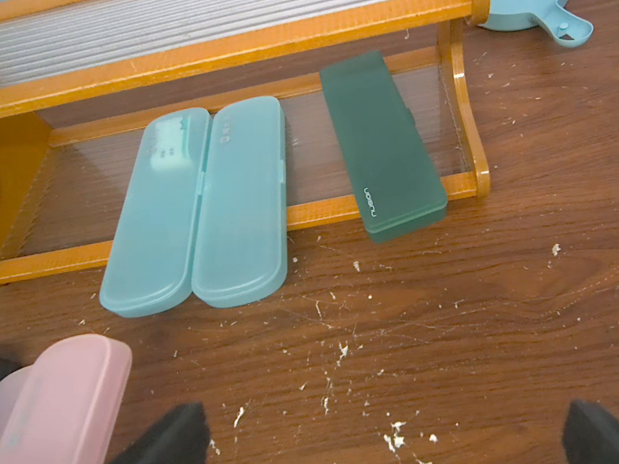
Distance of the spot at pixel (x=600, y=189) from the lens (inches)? 12 inches
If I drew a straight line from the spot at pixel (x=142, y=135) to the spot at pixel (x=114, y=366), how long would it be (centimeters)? 32 centimeters
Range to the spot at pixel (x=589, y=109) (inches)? 14 inches
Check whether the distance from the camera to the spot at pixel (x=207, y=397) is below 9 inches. no
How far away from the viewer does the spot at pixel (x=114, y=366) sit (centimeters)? 28 centimeters
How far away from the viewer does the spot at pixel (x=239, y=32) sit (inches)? 12 inches
